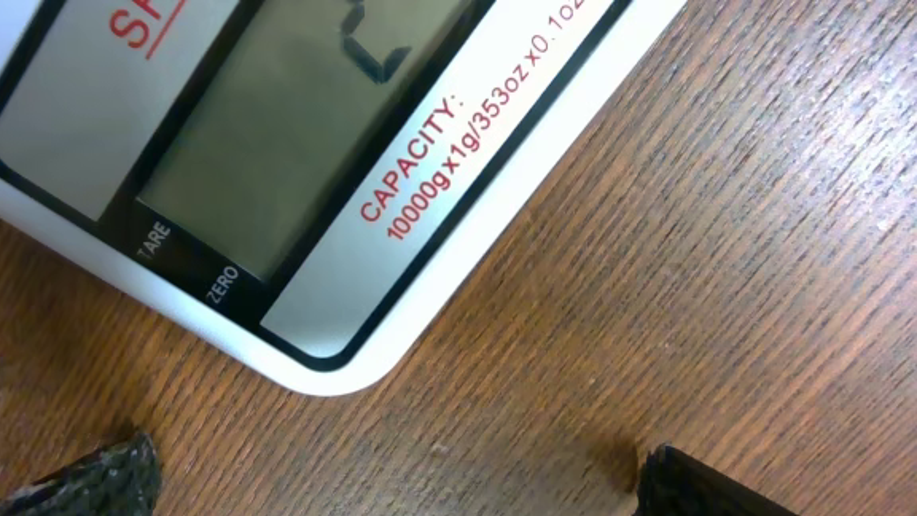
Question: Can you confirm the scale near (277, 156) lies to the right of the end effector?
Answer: no

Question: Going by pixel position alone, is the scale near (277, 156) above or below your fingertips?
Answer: above

